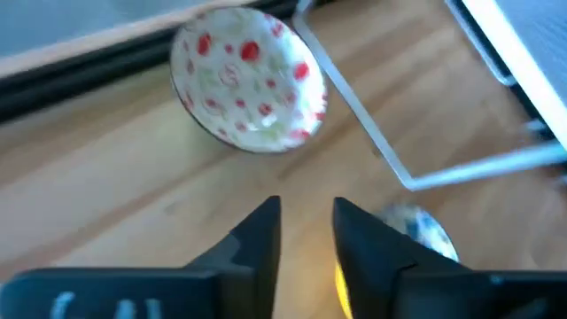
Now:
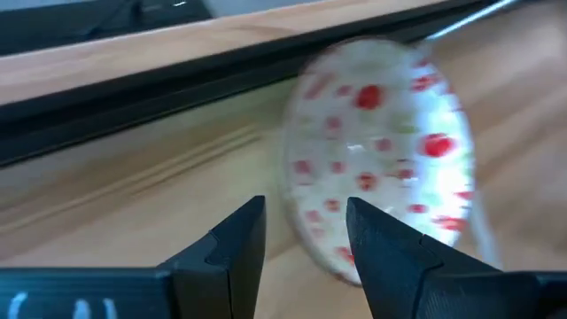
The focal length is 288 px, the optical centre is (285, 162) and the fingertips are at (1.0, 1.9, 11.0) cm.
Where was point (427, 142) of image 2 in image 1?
[295, 71]
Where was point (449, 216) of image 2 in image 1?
[315, 111]
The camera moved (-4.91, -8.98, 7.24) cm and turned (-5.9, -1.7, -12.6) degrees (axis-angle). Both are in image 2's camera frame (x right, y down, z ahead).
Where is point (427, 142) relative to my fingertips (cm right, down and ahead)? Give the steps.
Match in image 1: (295, 71)
Lens distortion: small
Without the rotation = (295, 71) rotated by (5.9, 1.7, 12.6) degrees = (328, 43)
Parallax in x = 328 - 427 = -99 px
Pixels from centre = 328 - 285 = 43 px
Depth = (focal length * move right - pixels from centre * move ahead) / parallax = (288 * (-4.91) - 43 * 7.24) / (-99) = (-1414.08 - 311.32) / (-99) = -1725.4 / (-99) = 17.4 cm
Right of the camera = (x - centre x) * depth / focal length = (427 - 285) * 17.4 / 288 = 8.6 cm
Down from the camera = (y - centre y) * depth / focal length = (142 - 162) * 17.4 / 288 = -1.2 cm
Offset = (right, down, depth) - fingertips = (8.6, -1.2, 17.4) - (1.0, 1.9, 11.0) = (7.6, -3.1, 6.4) cm
Between the fingers? no
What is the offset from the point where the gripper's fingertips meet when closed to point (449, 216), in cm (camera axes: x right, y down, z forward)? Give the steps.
Match in image 1: (315, 111)
Lens distortion: small
Without the rotation = (315, 111) rotated by (5.9, 1.7, 12.6) degrees = (338, 89)
Parallax in y = 89 - 216 = -127 px
Pixels from centre = 89 - 162 = -73 px
Depth = (focal length * move down - pixels from centre * move ahead) / parallax = (288 * (-8.98) - (-73) * 7.24) / (-127) = (-2586.24 - (-528.52)) / (-127) = -2057.72 / (-127) = 16.2 cm
Right of the camera = (x - centre x) * depth / focal length = (449 - 285) * 16.2 / 288 = 9.2 cm
Down from the camera = (y - centre y) * depth / focal length = (216 - 162) * 16.2 / 288 = 3.0 cm
Offset = (right, down, depth) - fingertips = (9.2, 3.0, 16.2) - (1.0, 1.9, 11.0) = (8.2, 1.1, 5.2) cm
Between the fingers? no
